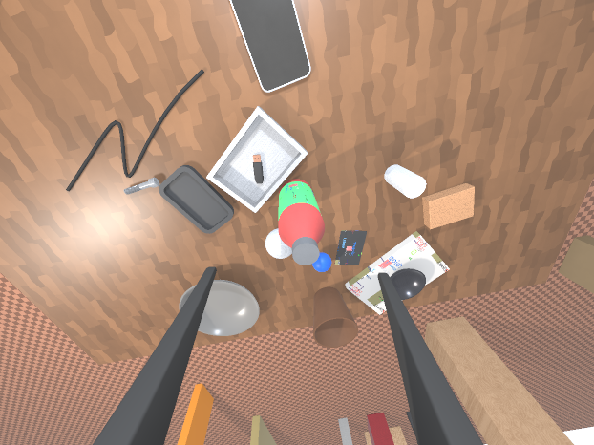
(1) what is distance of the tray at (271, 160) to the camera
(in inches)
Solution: 14.9 inches, roughly.
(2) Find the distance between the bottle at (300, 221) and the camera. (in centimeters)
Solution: The camera is 27.3 centimeters from the bottle at (300, 221).
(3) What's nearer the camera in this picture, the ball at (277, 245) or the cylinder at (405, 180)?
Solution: Looks like the cylinder.
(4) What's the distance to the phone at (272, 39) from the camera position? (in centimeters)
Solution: Looks like 30.1 centimeters.
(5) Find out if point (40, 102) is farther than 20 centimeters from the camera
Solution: Yep
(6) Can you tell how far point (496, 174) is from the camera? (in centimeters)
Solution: That's 41.8 centimeters.
